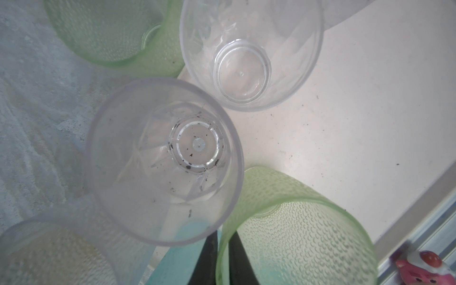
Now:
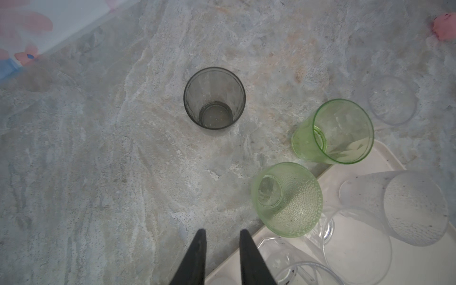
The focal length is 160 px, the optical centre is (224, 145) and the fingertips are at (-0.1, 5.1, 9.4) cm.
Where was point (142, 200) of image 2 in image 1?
[16, 121]
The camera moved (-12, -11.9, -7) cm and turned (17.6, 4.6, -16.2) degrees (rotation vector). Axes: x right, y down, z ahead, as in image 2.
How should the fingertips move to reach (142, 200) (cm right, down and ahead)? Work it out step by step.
In image 1: (16, 121)
Lens distortion: small
With the camera's turn undone = (16, 121) rotated by (-17.6, -4.6, 16.2) degrees = (1, 108)
Disparity in x = 1 - 142 = -141 px
Pixels from centre = 1 - 224 = -223 px
Depth = (focal length × move right - pixels from centre × move ahead) / disparity = (160 × (-12) - (-223) × (-7)) / (-141) = (-1920 - 1561) / (-141) = -3481 / (-141) = 24.7 cm
Right of the camera ≈ -12.7 cm
Down from the camera ≈ 7.9 cm
Offset = (right, down, depth) - fingertips = (-12.7, 7.9, 24.7) - (-0.1, 5.1, 9.4) = (-12.6, 2.8, 15.3) cm
Would closing now pinch that exact spot? no
